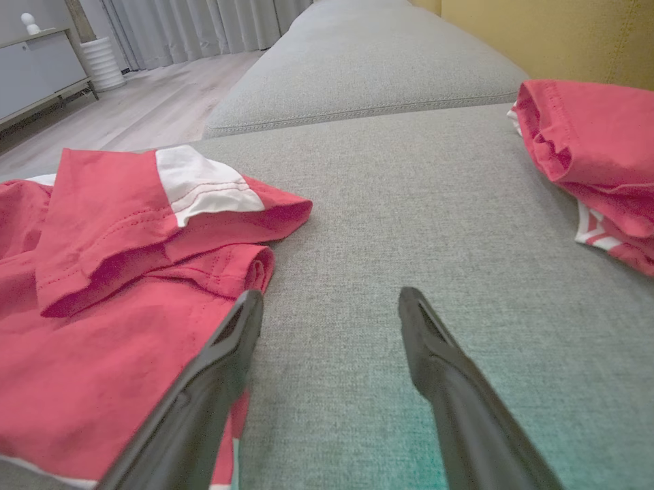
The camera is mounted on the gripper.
Which is farther away in this picture, point (x=599, y=383) or point (x=475, y=229)?
A: point (x=475, y=229) B: point (x=599, y=383)
-> A
Which has the larger distance to the camera, point (x=229, y=52) or point (x=20, y=83)?
A: point (x=20, y=83) B: point (x=229, y=52)
-> B
Checking: how far is point (x=281, y=237) from my camera right now?
A: 18.6 centimetres B: 9.7 centimetres
-> A
What's farther from the viewpoint: point (x=135, y=23) or point (x=278, y=386)?
A: point (x=278, y=386) B: point (x=135, y=23)
-> B
Not the pixel distance, the real one: how far is point (x=475, y=229) from point (x=229, y=52)?
A: 380.1 centimetres B: 233.4 centimetres C: 619.1 centimetres
-> A
